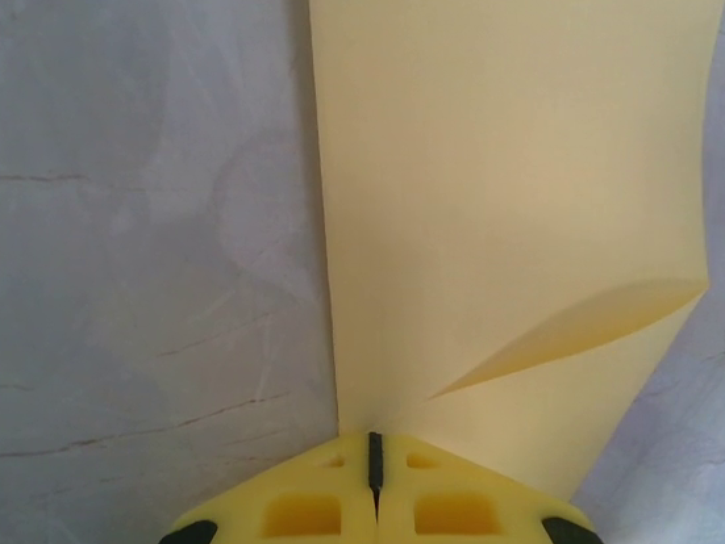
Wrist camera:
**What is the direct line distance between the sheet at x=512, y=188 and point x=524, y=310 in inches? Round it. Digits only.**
1

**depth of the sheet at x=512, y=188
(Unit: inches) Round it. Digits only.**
4

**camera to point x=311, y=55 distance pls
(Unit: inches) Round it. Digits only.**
3

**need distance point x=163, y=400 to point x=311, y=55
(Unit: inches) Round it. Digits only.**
2

